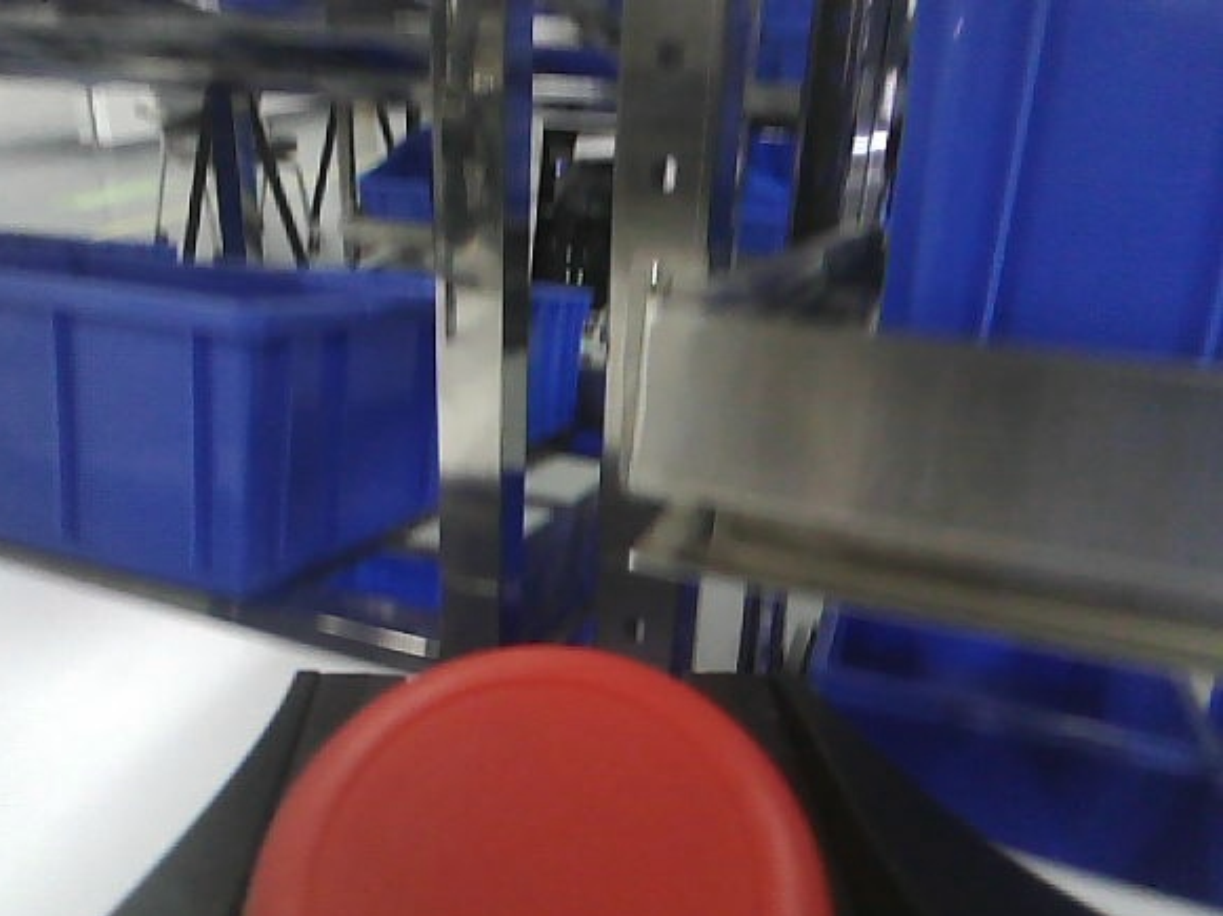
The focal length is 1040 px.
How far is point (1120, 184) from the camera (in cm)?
33.4
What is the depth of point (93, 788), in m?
0.40
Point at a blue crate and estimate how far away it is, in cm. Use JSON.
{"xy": [196, 426], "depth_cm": 59.4}
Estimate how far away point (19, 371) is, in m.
0.63
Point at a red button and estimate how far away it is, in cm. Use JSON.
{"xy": [542, 830], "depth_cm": 7.7}
